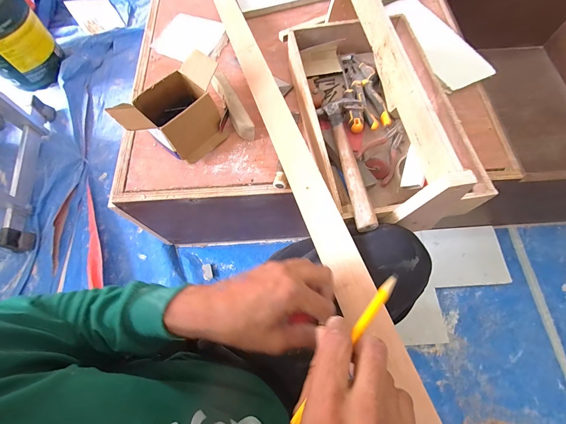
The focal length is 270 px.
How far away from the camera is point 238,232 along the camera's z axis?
0.76m

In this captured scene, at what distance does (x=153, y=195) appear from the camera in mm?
553

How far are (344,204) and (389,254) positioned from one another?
0.448 feet

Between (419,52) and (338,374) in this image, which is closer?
(338,374)

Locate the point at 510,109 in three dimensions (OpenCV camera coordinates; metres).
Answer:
(0.858, -0.385, 1.012)

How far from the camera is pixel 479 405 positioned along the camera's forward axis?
0.68 metres

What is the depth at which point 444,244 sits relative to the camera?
31.72 inches

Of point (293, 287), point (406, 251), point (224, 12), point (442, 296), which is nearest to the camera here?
point (293, 287)

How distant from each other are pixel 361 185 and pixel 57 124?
118.6 cm

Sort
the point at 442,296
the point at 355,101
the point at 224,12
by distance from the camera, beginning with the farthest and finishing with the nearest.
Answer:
the point at 442,296, the point at 224,12, the point at 355,101

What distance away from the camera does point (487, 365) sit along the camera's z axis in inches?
28.11

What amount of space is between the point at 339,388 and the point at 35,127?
1.26 meters

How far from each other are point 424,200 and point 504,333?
663mm

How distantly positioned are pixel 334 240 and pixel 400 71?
0.28 metres

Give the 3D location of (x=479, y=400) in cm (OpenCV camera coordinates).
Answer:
(50.3, 48.2, 68.7)

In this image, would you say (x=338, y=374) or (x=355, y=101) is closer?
(x=338, y=374)

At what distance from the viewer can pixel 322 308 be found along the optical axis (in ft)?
0.90

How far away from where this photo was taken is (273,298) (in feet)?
0.86

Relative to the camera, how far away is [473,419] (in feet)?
2.20

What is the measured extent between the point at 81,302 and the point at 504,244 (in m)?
1.05

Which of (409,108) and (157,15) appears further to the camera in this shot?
(157,15)

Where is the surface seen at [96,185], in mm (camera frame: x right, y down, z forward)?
(-656, -92, 946)

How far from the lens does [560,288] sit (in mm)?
779
